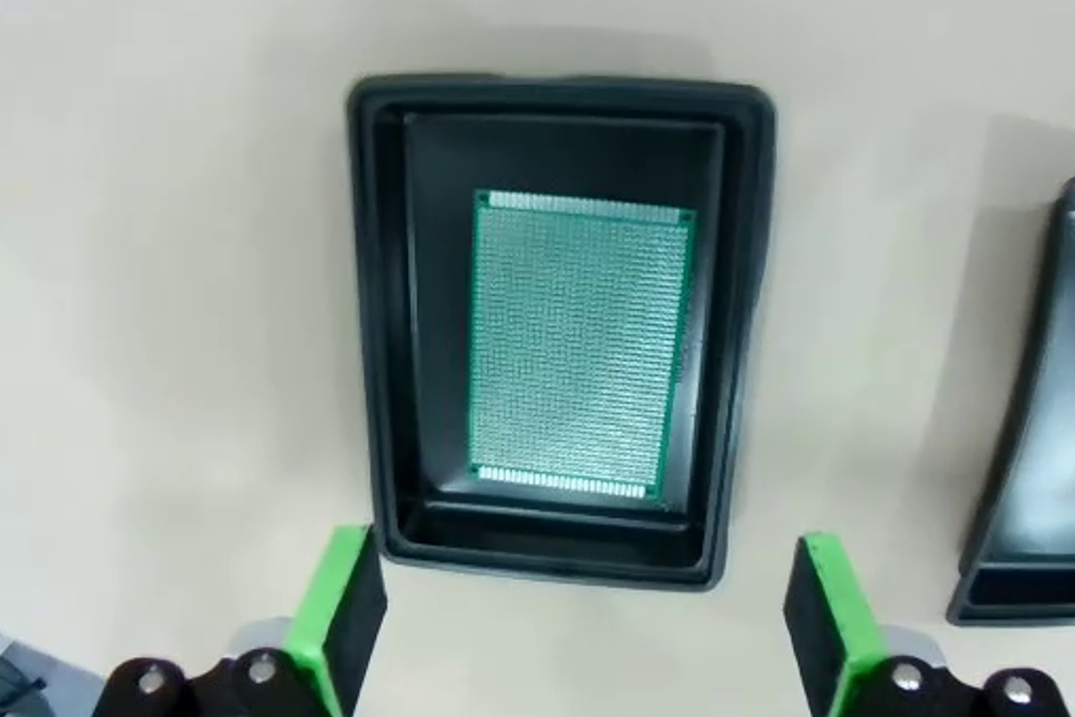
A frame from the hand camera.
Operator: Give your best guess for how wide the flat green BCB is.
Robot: 80 millimeters
